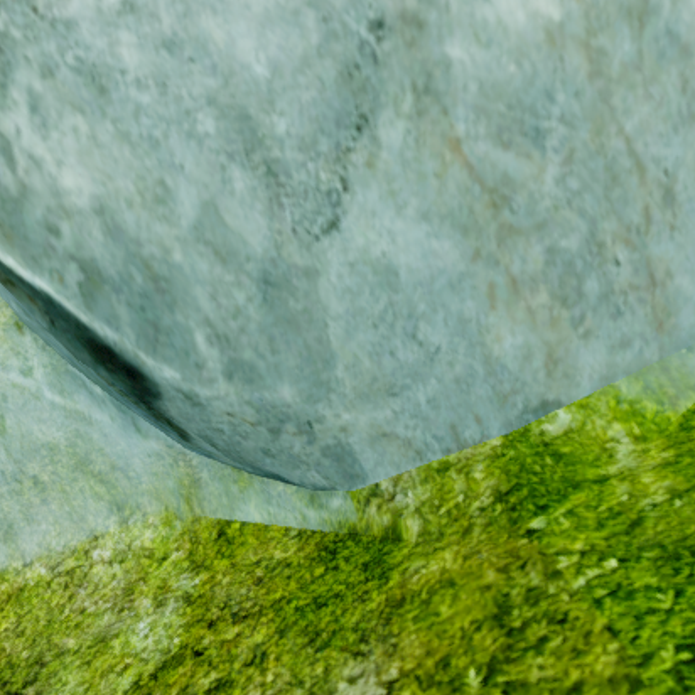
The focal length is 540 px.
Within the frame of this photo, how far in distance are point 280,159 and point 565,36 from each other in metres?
0.41

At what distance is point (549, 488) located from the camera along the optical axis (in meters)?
0.82

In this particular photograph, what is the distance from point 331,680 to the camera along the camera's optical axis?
69 cm

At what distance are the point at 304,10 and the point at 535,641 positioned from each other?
86 centimetres

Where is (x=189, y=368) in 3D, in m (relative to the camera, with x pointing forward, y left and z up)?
(0.83, 0.25, -0.04)

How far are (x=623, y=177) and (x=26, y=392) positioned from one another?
1195 mm

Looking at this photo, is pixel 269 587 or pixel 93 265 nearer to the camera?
pixel 93 265

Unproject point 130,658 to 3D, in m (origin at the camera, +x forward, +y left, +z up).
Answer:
(0.84, 0.38, -0.54)

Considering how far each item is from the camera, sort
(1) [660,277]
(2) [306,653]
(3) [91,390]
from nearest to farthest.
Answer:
(2) [306,653] → (1) [660,277] → (3) [91,390]

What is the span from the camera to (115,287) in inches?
32.1

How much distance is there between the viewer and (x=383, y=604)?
0.77 metres

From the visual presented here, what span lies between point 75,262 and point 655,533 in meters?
0.89

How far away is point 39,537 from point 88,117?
0.87 meters

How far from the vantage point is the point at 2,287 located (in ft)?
2.85

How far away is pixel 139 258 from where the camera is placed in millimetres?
810

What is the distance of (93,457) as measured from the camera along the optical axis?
3.75 feet

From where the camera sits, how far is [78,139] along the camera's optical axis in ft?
2.61

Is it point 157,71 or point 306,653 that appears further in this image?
point 157,71

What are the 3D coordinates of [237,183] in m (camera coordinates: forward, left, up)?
(0.79, 0.16, 0.23)

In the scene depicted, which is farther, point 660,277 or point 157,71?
point 660,277

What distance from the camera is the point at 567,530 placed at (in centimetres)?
75

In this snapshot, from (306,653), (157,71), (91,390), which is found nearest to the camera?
(306,653)

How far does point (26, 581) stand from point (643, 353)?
126 centimetres
